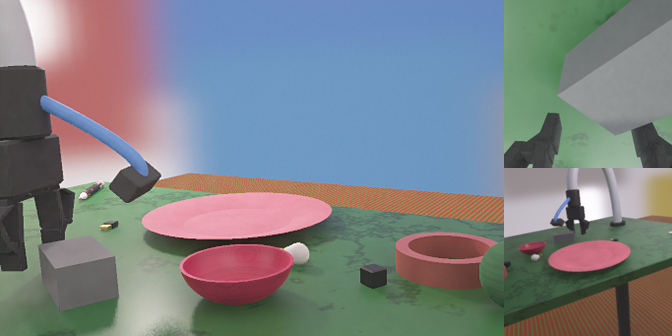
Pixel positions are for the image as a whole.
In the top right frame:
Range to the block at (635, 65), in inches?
2.4 in
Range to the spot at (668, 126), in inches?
6.5 in
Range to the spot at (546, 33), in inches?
3.6 in
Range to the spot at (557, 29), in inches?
3.6 in
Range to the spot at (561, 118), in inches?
6.1 in
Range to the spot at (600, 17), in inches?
3.4 in
